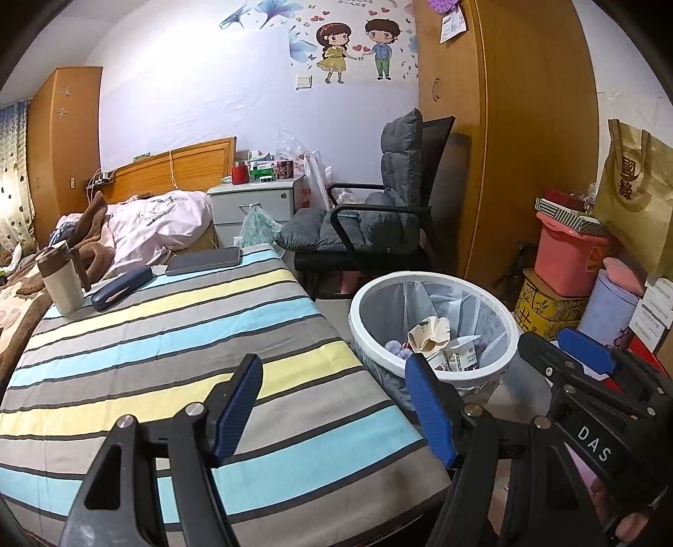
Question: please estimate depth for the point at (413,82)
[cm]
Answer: From where the picture was taken, the point at (413,82) is about 104.6 centimetres away.

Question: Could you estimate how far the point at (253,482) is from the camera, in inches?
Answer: From the lens, the point at (253,482) is about 5.8 inches away.

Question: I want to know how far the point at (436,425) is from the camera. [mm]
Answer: The point at (436,425) is at a depth of 74 millimetres.

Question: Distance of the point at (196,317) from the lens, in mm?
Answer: In camera coordinates, the point at (196,317) has a depth of 326 millimetres.

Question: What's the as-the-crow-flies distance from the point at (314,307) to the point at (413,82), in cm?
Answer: The point at (413,82) lies at a distance from the point at (314,307) of about 145.2 centimetres.

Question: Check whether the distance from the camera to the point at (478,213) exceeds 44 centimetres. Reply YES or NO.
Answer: YES.

